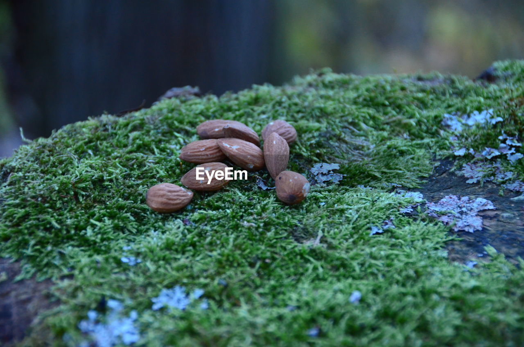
How far away from the viewer does the pile of almond near <238, 154> sit? I need it in millimetres. -> around 227 millimeters
How far away from the viewer does the almond near <204, 182> sit? I need it in millimetres. -> around 216 millimeters
How far away from the viewer does the spot at pixel <73, 192> sit? I need it in millimetres. -> around 211 millimeters
